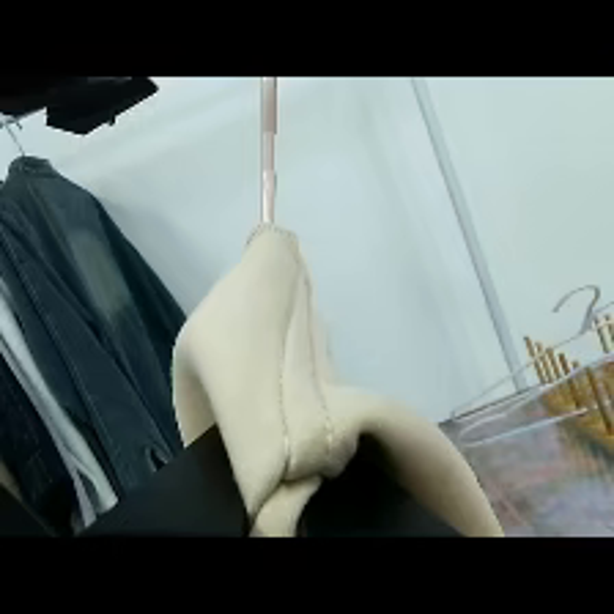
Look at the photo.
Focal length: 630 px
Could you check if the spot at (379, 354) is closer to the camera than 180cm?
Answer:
Yes.
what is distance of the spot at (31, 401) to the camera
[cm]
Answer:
Approximately 104.2cm.
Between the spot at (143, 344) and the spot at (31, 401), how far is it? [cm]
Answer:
Approximately 26.3cm.
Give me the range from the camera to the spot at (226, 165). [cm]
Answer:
Approximately 123.8cm.
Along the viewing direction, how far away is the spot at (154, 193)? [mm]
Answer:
Approximately 1271mm.
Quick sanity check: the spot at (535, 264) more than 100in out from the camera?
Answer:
No.
